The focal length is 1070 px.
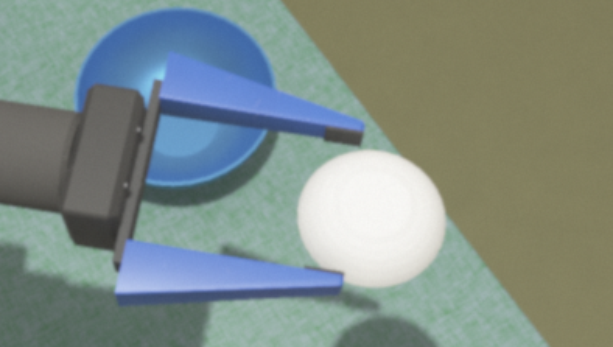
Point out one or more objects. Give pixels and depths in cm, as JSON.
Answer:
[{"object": "bowl", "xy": [372, 218], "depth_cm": 58.2}]

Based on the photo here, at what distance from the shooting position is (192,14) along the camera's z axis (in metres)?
0.994

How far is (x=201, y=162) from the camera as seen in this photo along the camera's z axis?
98.4cm

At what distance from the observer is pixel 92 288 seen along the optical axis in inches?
36.80

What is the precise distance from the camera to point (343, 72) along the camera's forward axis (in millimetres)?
1734

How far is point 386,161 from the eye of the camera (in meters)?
0.603

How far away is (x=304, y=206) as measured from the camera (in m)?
0.598
